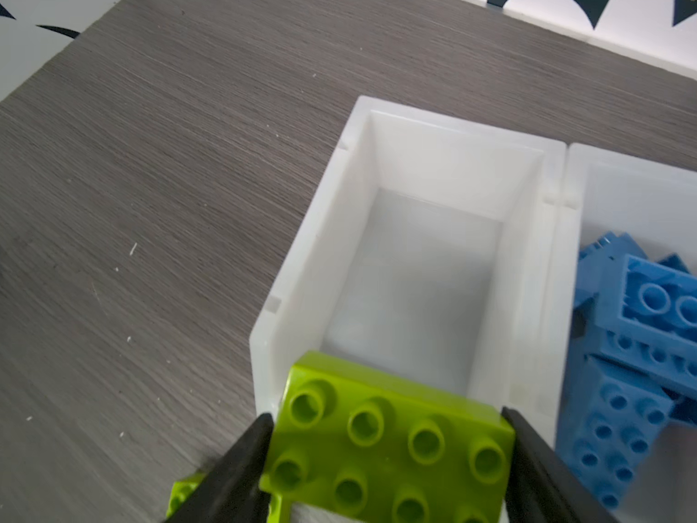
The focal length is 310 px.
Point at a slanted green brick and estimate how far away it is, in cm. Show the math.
Location: (387, 449)
Edge pixels: (278, 419), (506, 482)
Span in the image = √((506 - 278)² + (482 - 419)²) = 237 px
Real span ≈ 6.0 cm
Distance = focal length · real span / span in the image = 310 · 6.0 / 237 = 7.8 cm
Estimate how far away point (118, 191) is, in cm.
26.8
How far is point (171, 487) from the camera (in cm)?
18.8
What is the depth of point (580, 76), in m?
0.29
